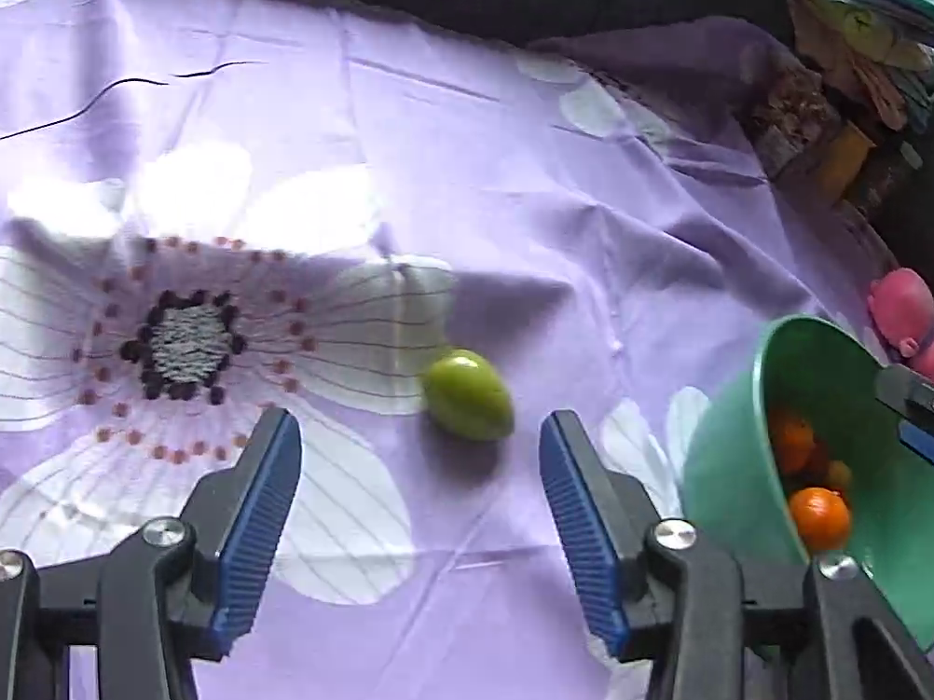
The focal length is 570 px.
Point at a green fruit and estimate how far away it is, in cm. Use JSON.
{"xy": [466, 395], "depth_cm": 23.4}
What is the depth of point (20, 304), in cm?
19.1
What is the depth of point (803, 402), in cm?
30.2
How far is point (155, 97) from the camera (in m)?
0.295
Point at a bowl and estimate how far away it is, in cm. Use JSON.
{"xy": [722, 473], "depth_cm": 22.0}
